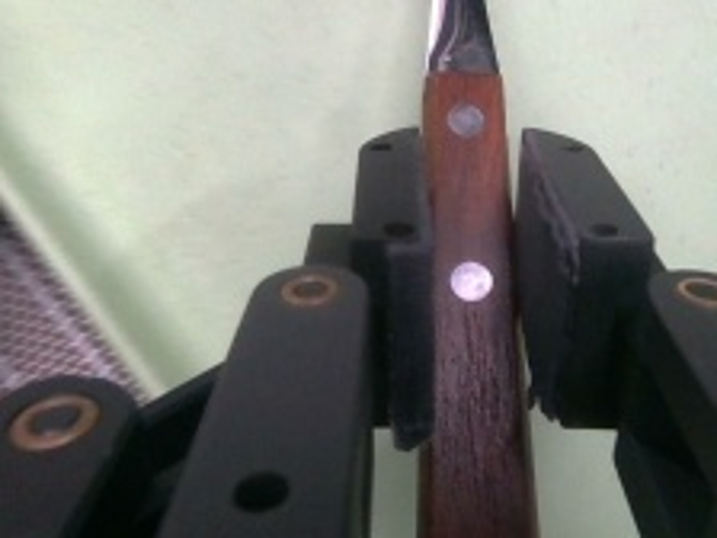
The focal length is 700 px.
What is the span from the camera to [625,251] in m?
0.08

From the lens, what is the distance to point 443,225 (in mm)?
102

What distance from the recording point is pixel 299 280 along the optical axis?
8.3cm

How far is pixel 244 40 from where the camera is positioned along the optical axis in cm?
13.4

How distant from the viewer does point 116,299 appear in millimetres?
122

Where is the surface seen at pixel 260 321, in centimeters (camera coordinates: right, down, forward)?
(-1.0, 0.6, 7.6)

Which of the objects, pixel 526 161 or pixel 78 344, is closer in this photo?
pixel 526 161

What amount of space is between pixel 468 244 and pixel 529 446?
0.03m

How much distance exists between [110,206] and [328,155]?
0.130 ft

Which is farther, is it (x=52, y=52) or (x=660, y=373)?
(x=52, y=52)

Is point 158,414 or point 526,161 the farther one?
point 526,161

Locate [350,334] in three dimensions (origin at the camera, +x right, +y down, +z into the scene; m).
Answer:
(-0.001, 0.007, 0.073)

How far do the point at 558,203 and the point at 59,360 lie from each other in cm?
9.2

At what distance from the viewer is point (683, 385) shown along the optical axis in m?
0.07

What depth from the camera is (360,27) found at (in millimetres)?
134

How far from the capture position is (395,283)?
0.08 metres

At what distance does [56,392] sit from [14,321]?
0.223 ft
